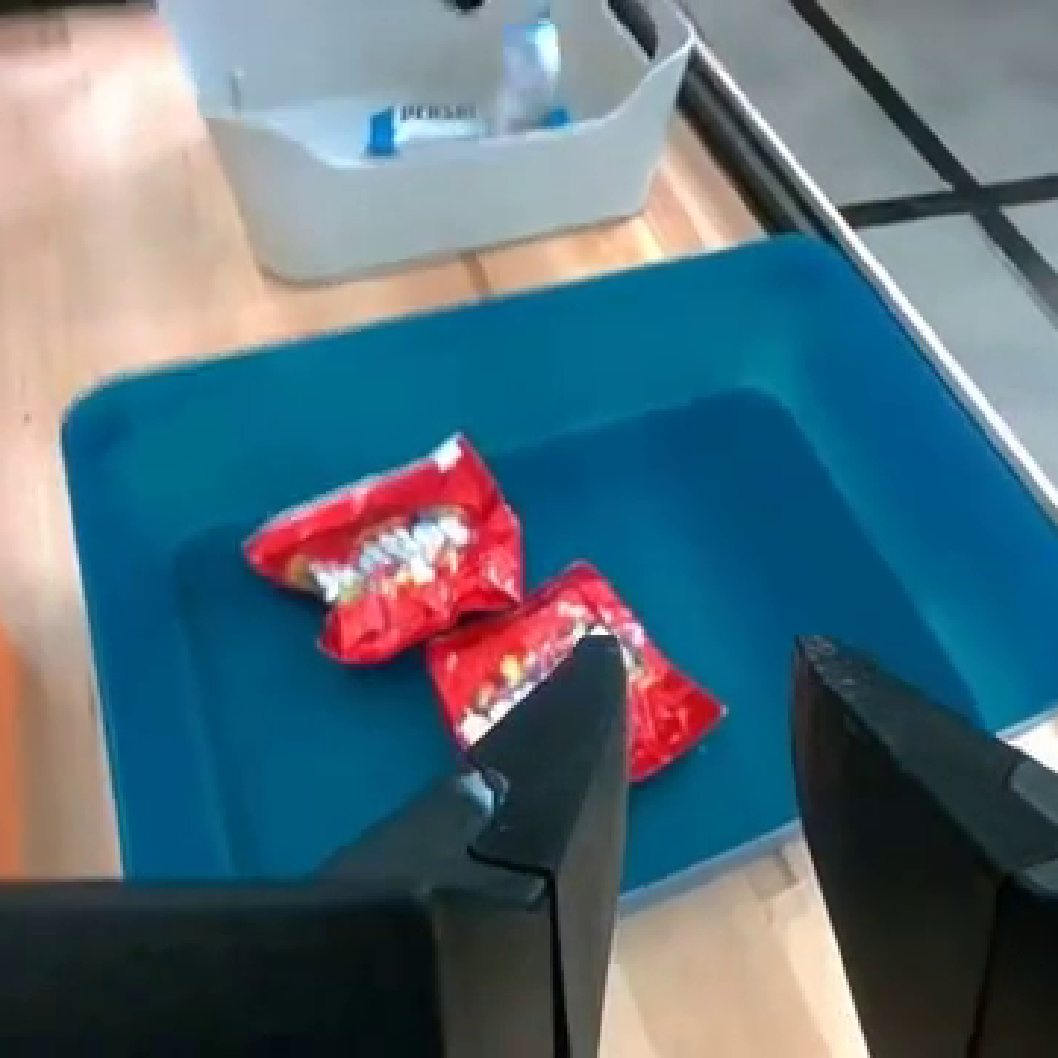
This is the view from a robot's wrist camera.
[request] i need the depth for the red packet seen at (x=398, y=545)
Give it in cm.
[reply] Roughly 30.5 cm from the viewpoint.
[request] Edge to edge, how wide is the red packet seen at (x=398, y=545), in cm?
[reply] 6.8 cm wide.
